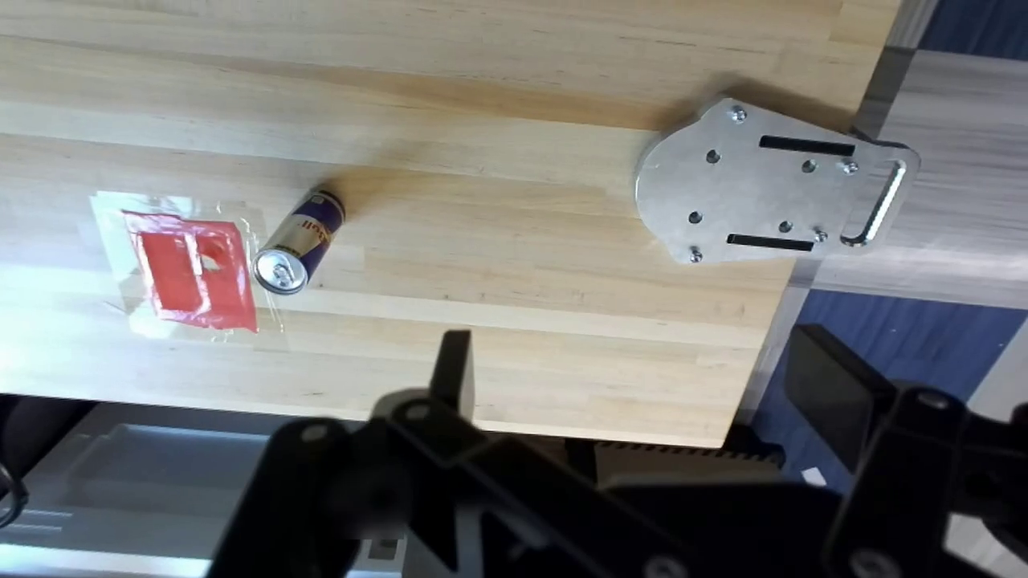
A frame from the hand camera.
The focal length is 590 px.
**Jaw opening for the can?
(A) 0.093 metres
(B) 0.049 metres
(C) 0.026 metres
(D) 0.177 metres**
B

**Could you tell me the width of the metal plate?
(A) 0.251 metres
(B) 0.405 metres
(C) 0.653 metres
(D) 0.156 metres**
D

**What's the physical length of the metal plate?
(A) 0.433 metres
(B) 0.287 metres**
B

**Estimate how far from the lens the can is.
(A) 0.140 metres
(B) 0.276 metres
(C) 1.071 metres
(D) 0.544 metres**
D

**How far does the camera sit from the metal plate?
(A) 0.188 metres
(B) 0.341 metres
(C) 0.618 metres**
C

